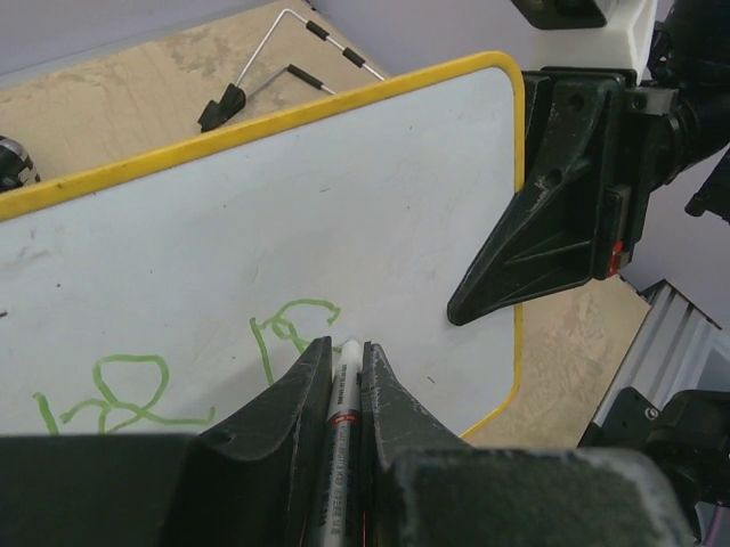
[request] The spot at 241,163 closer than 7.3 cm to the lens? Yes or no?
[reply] No
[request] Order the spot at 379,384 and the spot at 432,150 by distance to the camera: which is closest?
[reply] The spot at 379,384
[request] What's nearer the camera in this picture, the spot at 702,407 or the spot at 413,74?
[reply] The spot at 413,74
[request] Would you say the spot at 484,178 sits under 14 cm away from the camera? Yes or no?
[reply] No
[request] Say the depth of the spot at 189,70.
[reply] 55.9 cm
